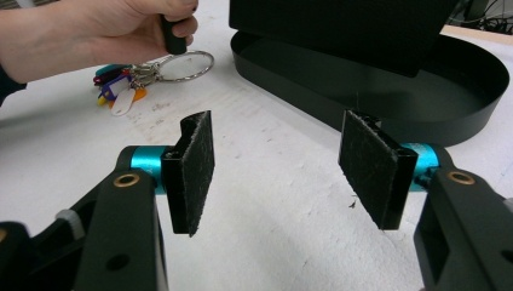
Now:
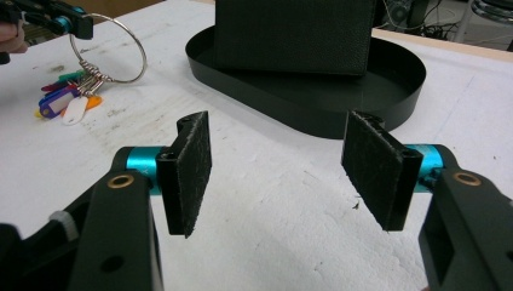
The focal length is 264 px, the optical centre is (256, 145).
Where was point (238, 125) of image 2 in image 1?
[284, 127]
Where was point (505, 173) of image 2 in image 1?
out of view
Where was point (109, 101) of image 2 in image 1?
[154, 94]
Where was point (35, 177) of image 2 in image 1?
[85, 167]
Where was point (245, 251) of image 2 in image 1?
[291, 267]
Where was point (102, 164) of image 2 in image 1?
hidden
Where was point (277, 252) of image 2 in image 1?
[327, 273]
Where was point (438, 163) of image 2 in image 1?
on the gripper
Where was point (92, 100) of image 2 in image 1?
[139, 92]
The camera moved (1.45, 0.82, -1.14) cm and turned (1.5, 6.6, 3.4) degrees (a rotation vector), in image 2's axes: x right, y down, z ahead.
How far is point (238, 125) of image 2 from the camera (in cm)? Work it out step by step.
In image 1: (284, 127)
Lens distortion: small
Corrected for the turn = (284, 127) rotated by (-1.5, -6.6, -3.4) degrees = (253, 133)
Disparity in x = 253 - 238 = 15 px
Pixels from centre = 253 - 256 = -3 px
Depth = (focal length · move right - pixels from centre · move ahead) / disparity = (264 · 1.45 - (-3) · (-1.14)) / 15 = (382.8 - 3.42) / 15 = 379.38 / 15 = 25.3 cm
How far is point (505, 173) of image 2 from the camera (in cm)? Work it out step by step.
In image 1: out of view, so can't triangulate
Estimated depth ≈ 18.6 cm
